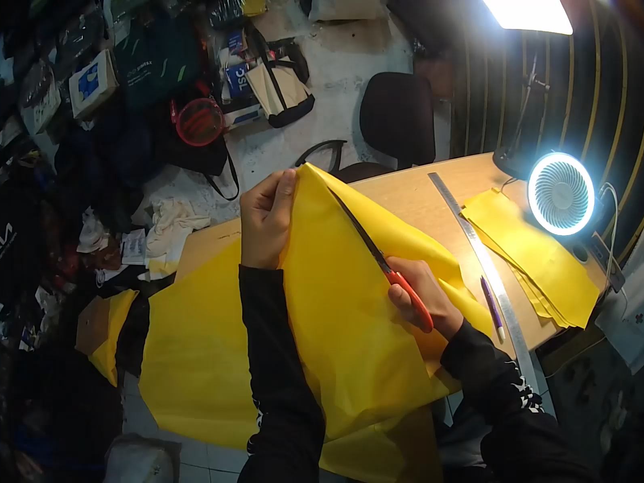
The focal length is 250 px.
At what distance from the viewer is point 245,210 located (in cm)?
25.8

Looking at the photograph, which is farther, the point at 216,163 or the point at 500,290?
the point at 216,163

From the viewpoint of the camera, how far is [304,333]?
305mm

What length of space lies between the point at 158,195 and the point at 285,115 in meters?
0.941

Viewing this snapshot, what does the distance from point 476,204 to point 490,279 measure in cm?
21.1

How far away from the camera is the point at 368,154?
136.0 centimetres

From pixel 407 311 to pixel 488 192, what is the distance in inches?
19.32

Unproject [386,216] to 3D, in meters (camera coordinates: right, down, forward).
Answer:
(0.084, -0.032, 0.314)

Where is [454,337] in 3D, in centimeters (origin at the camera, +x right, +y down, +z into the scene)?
(17.4, 12.4, 27.2)

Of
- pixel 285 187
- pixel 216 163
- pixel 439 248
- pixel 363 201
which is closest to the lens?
pixel 285 187

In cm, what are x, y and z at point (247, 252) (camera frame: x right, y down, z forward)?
(-8.3, 1.2, 26.7)

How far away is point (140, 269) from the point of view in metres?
1.272

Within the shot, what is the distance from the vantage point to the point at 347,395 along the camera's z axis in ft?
0.972

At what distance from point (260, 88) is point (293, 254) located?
862 mm

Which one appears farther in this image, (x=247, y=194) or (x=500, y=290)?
(x=500, y=290)

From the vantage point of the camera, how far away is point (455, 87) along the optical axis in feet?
3.209

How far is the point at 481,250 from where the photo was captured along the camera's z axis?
0.446 m

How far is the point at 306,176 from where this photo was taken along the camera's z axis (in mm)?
254

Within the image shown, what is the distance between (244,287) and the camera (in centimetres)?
28.2

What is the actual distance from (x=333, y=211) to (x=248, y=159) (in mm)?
1167

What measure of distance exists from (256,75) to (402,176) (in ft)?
2.257

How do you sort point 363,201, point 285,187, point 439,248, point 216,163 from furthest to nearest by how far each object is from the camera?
1. point 216,163
2. point 439,248
3. point 363,201
4. point 285,187
